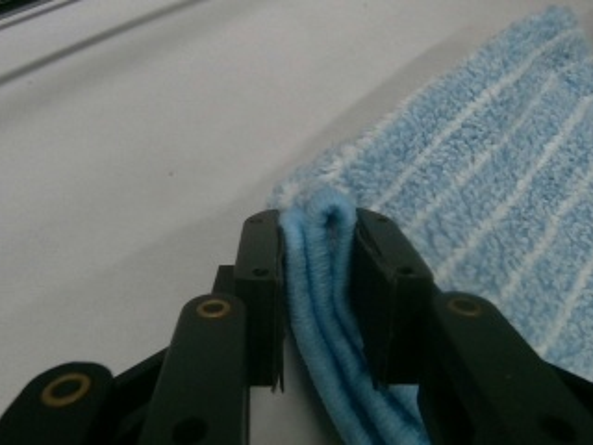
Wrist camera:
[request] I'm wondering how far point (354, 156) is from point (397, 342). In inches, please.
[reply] approx. 1.9 inches
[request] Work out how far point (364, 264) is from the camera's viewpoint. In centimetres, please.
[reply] approx. 8.0 centimetres
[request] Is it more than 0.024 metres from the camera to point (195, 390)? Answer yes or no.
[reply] yes
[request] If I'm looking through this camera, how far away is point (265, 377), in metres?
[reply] approx. 0.073 metres
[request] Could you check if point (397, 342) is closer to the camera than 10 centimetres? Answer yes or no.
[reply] yes
